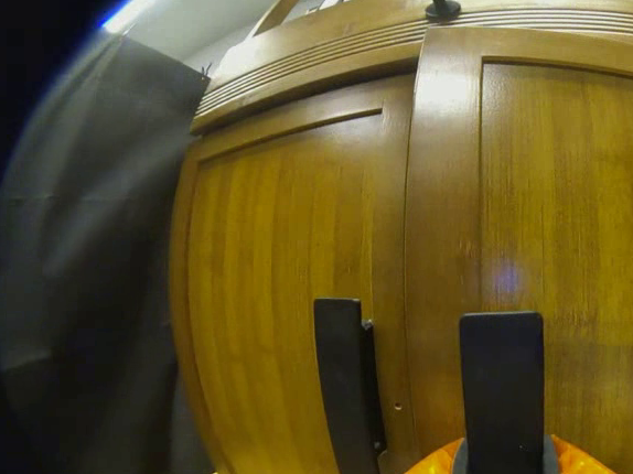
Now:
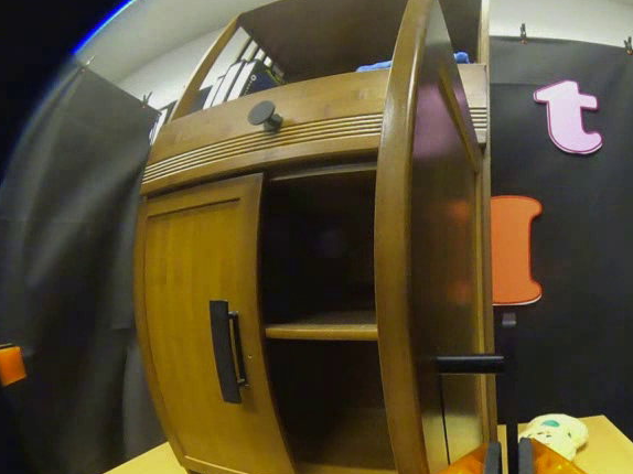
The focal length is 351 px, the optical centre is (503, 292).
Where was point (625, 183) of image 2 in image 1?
out of view
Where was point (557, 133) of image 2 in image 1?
out of view
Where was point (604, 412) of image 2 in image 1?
out of view
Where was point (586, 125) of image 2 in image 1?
out of view
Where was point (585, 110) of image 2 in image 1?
out of view
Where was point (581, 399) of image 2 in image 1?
out of view
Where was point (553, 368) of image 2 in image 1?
out of view
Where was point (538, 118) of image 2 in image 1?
out of view
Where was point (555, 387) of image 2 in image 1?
out of view
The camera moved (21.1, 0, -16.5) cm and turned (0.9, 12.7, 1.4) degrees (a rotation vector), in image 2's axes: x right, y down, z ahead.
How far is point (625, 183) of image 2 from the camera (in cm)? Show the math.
Match in image 1: out of view, so can't triangulate
Estimated depth ≈ 97.7 cm
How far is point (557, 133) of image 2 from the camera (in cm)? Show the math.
Match in image 1: out of view, so can't triangulate
Estimated depth ≈ 95.5 cm
